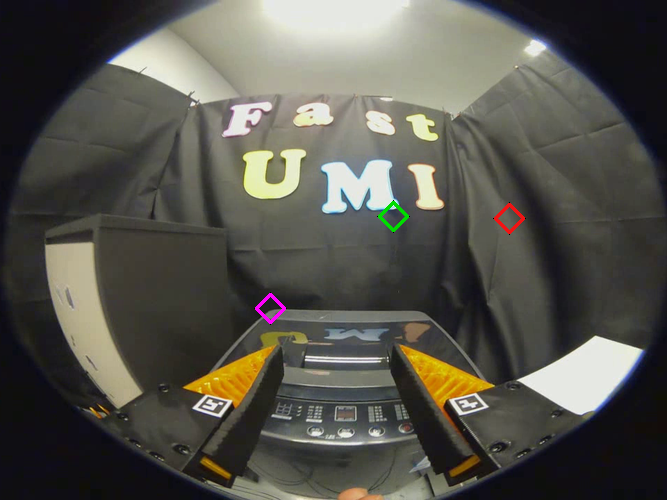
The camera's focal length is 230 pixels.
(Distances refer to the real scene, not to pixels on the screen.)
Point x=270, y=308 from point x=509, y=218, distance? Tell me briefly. Going straight from point x=270, y=308 to point x=509, y=218 covers 115.9 centimeters.
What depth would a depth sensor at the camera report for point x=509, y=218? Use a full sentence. Relative to the camera, point x=509, y=218 sits at a depth of 77.2 centimeters.
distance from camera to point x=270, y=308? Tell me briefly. The depth of point x=270, y=308 is 94.3 centimeters.
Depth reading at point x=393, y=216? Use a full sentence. In this image, the depth of point x=393, y=216 is roughly 102.2 centimeters.
